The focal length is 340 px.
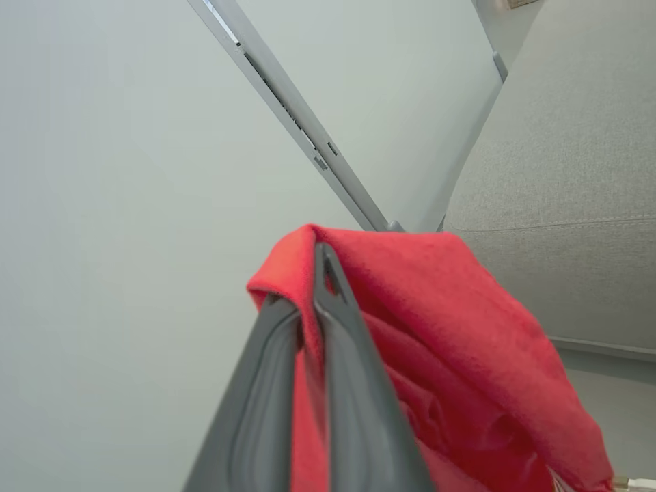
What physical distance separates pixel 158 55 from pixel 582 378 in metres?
0.888

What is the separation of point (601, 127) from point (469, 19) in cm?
93.0

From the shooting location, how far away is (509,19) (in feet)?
7.601

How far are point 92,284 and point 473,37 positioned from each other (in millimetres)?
1364

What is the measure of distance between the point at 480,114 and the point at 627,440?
3.286ft

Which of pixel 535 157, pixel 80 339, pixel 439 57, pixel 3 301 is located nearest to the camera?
pixel 3 301

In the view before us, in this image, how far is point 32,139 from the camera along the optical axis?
1.245ft

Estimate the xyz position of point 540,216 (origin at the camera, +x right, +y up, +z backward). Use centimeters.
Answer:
(28.4, 4.0, -46.4)

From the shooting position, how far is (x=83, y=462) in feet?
1.374

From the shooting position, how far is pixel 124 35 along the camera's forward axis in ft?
1.497

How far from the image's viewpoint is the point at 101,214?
43.8 centimetres

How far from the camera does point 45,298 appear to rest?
0.393 metres

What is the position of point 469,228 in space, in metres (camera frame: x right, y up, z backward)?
(0.223, 0.028, -0.541)

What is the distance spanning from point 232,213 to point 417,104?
0.651 m

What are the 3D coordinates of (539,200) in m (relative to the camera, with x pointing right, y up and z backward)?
(0.288, 0.063, -0.471)

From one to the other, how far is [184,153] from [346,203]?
0.368 m

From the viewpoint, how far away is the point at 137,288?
0.469m

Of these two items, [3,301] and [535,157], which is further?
[535,157]

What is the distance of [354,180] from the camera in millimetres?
780

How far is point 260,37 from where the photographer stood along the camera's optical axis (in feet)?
2.036

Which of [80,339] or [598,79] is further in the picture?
[598,79]

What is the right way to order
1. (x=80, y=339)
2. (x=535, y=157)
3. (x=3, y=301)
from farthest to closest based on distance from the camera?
(x=535, y=157) > (x=80, y=339) > (x=3, y=301)

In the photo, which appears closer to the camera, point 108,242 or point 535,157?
point 108,242
